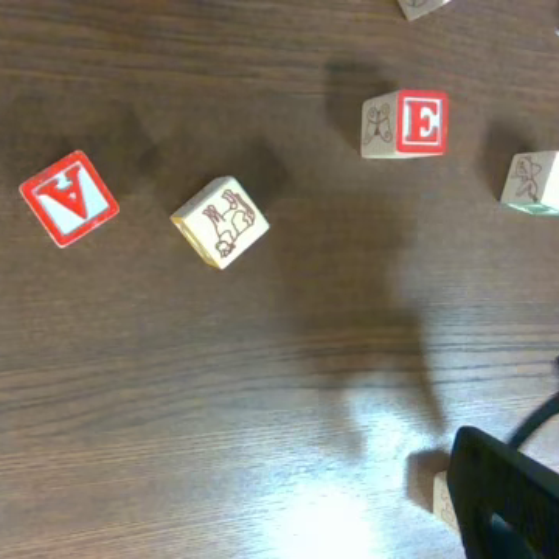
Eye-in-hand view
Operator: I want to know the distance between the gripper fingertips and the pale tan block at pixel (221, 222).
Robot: 14.4 cm
